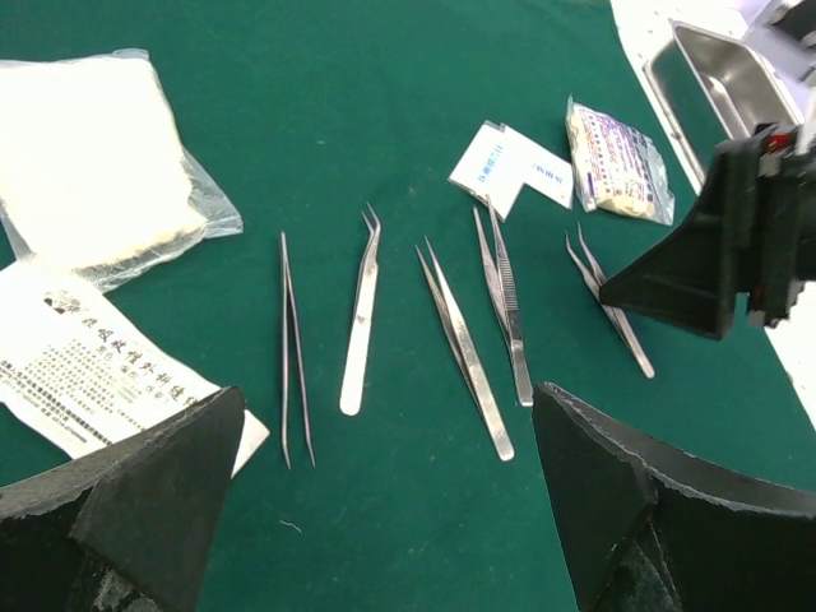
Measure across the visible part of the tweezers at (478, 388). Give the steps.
Real size: about 10.6 cm
Opposite edges: (438, 284), (506, 460)
Size in the image = sqrt((506 - 438)^2 + (460 - 284)^2) = 189 px
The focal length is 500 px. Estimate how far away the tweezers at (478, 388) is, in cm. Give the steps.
Depth = focal length * real size / size in the image = 500 * 10.6 / 189 = 28.0 cm
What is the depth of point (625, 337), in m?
0.34
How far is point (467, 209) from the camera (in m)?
0.33
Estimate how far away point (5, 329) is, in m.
0.20
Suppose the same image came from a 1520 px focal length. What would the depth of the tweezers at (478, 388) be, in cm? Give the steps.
Depth = focal length * real size / size in the image = 1520 * 10.6 / 189 = 85.2 cm
